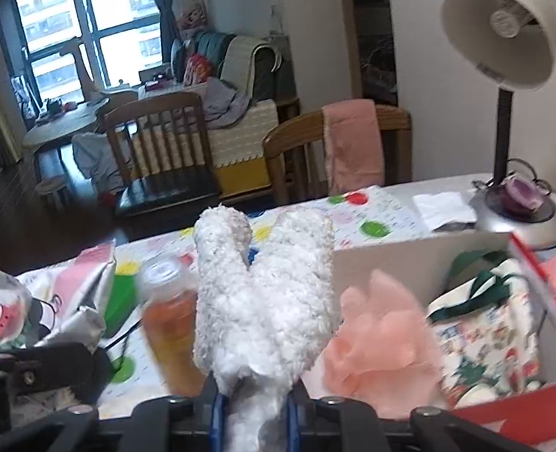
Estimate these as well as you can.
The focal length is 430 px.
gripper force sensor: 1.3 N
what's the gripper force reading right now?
The gripper force sensor reads 1.3 N.
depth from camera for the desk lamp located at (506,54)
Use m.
0.441 meters
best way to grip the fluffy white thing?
gently, pinch a thick fold
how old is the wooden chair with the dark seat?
Can't tell its age from a photo.
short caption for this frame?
Gripper holding fluffy cloth over cluttered table
